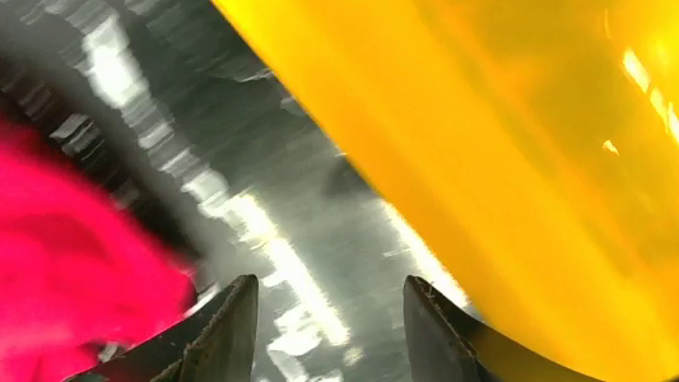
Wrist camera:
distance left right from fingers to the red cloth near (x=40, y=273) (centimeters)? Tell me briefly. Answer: About 11.4 cm left, I think.
